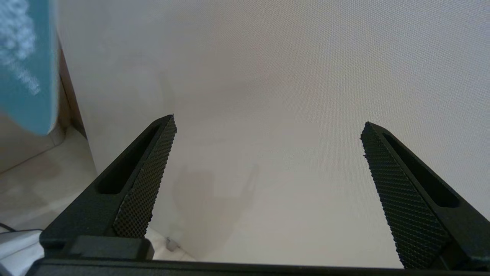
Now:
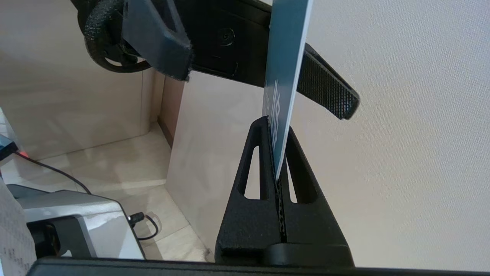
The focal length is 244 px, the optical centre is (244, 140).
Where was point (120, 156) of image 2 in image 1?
[37, 175]
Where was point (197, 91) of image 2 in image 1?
[89, 82]
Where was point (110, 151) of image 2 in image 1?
[22, 173]
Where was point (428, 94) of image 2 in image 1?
[302, 35]
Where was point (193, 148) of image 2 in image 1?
[113, 145]
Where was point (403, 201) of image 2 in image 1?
[311, 146]
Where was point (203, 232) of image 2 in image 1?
[156, 224]
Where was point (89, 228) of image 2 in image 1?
[13, 269]
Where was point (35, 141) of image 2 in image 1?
out of view
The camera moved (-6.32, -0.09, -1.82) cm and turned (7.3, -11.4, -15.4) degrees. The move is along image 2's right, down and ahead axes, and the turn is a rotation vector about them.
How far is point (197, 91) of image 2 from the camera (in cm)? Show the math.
In image 1: (89, 82)
Lens distortion: small
Without the rotation = (89, 82) rotated by (-7.3, 11.4, 15.4) degrees = (167, 89)
Shift in x = 167 - 197 = -30 px
Pixels from centre = 167 - 244 = -77 px
Depth = (focal length · move right - pixels from centre · move ahead) / shift = (244 · (-6.32) - (-77) · (-1.82)) / (-30) = (-1542.08 - 140.14) / (-30) = -1682.22 / (-30) = 56.1 cm
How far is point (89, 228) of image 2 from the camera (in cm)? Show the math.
In image 1: (13, 269)
Lens distortion: small
Without the rotation = (13, 269) rotated by (-7.3, 11.4, 15.4) degrees = (56, 231)
Shift in x = 56 - 89 = -33 px
Pixels from centre = 56 - 244 = -188 px
Depth = (focal length · move right - pixels from centre · move ahead) / shift = (244 · (-6.32) - (-188) · (-1.82)) / (-33) = (-1542.08 - 342.16) / (-33) = -1884.24 / (-33) = 57.1 cm
